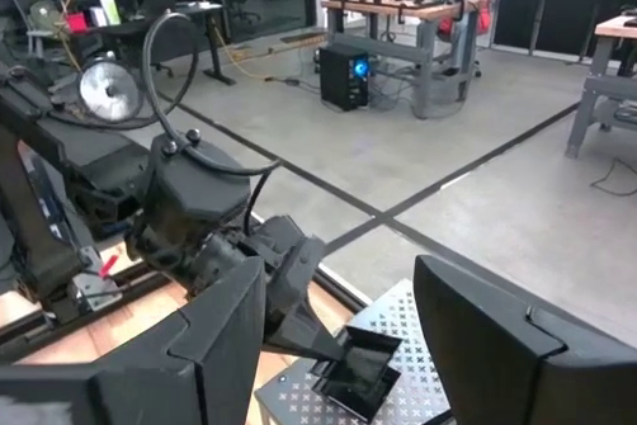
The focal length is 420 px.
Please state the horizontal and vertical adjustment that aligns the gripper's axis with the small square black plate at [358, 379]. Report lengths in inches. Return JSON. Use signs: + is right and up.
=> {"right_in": 1.4, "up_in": -9.2}
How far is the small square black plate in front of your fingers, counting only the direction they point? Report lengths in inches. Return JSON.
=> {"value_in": 8.3}
